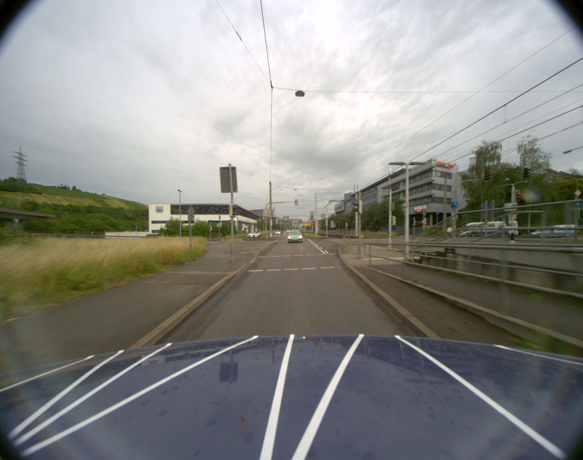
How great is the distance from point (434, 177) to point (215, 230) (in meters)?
58.8

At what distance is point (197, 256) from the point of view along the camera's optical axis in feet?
37.6

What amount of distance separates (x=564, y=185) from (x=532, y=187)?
11148 mm

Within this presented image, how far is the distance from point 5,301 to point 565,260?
10.4 metres

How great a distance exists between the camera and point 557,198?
3497 cm

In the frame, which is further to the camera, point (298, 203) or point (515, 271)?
point (298, 203)

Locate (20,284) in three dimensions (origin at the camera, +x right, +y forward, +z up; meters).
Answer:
(-5.82, 4.37, -1.11)

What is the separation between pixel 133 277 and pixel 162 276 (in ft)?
3.12

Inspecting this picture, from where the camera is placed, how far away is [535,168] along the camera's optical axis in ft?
122

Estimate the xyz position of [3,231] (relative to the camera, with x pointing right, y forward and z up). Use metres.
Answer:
(-16.94, 12.00, 0.02)

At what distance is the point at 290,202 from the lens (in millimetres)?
33506

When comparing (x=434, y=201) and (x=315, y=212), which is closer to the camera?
(x=315, y=212)

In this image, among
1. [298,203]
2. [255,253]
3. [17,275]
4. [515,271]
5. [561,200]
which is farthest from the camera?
[561,200]

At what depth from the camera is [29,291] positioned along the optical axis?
414 centimetres

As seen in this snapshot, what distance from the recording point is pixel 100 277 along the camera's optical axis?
229 inches

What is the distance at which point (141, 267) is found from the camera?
6773mm

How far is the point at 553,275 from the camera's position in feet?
11.6

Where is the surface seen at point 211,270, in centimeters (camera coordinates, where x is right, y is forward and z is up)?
(-333, 841, -156)

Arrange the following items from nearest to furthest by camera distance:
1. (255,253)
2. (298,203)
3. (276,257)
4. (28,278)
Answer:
1. (28,278)
2. (276,257)
3. (255,253)
4. (298,203)

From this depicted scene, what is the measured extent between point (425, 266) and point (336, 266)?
3236 millimetres

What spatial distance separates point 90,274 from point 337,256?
10.1 metres

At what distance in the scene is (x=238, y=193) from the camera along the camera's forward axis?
999 cm

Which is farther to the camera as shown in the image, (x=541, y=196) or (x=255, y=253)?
(x=541, y=196)
